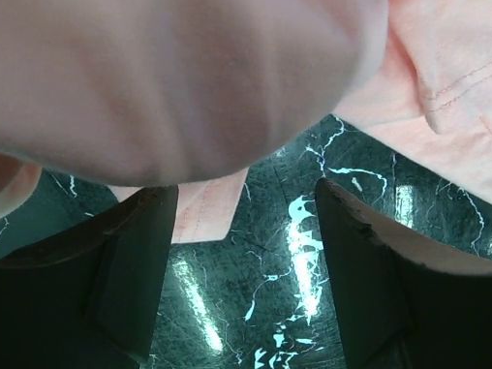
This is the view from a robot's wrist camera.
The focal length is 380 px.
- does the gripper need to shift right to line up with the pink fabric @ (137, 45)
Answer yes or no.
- no
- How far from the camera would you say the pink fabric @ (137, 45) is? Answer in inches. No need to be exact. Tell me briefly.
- Roughly 3 inches from the viewpoint.
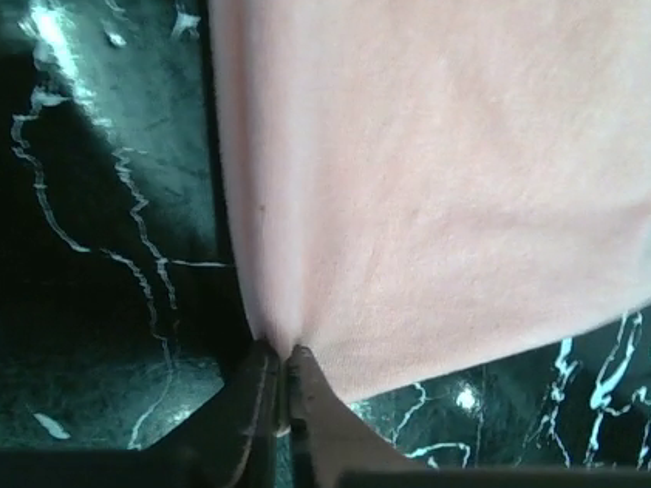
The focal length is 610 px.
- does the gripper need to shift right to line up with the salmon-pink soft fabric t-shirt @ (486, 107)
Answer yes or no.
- yes
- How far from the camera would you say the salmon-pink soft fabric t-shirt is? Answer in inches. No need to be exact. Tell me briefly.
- Roughly 6 inches from the viewpoint.
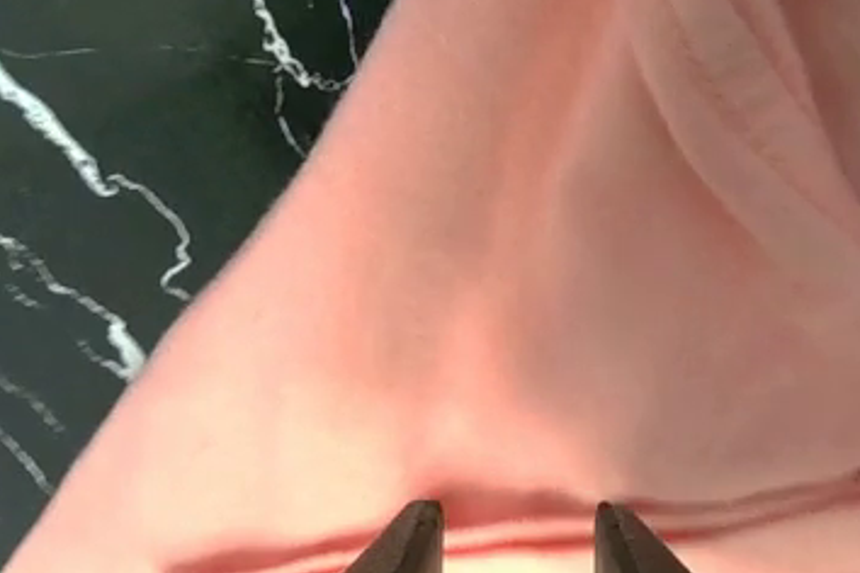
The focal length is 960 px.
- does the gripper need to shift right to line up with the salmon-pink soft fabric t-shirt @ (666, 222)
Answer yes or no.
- yes
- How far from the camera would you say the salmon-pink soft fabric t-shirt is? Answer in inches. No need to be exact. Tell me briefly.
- Roughly 5 inches from the viewpoint.
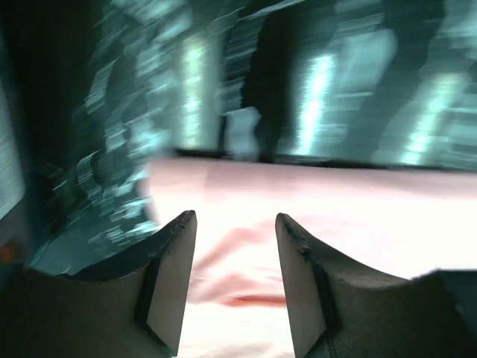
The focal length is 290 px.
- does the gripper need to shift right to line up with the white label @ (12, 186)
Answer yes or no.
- no
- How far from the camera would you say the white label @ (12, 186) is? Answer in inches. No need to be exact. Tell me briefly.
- Roughly 6 inches from the viewpoint.
